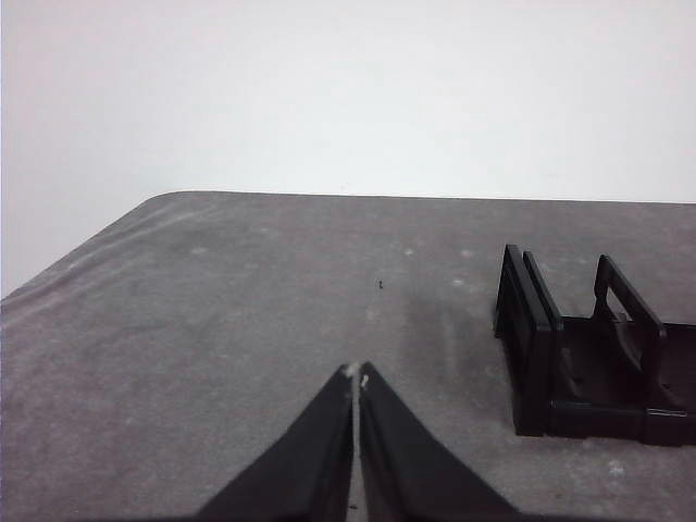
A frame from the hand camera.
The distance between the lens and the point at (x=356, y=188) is 75 cm.
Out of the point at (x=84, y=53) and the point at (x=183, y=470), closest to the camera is the point at (x=183, y=470).
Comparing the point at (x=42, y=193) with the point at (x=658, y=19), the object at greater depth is the point at (x=42, y=193).
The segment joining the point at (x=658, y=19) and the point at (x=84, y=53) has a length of 76 cm.
